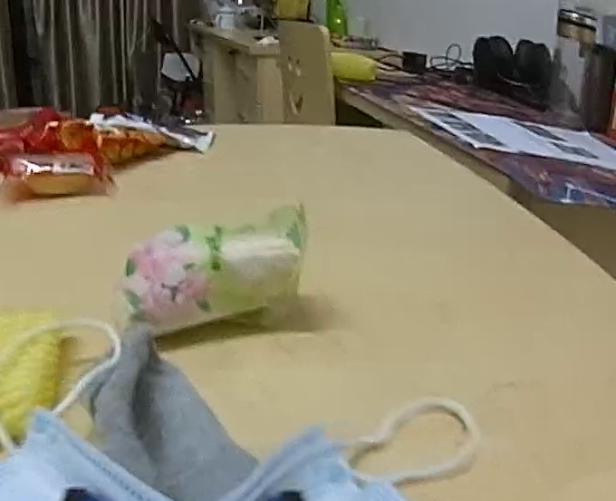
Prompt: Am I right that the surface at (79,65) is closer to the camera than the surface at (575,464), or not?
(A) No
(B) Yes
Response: (A)

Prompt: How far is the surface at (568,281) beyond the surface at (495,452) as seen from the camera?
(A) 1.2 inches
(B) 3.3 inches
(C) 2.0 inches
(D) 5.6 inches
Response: (D)

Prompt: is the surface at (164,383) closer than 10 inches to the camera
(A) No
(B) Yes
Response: (B)

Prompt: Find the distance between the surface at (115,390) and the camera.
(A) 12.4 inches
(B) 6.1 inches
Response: (B)

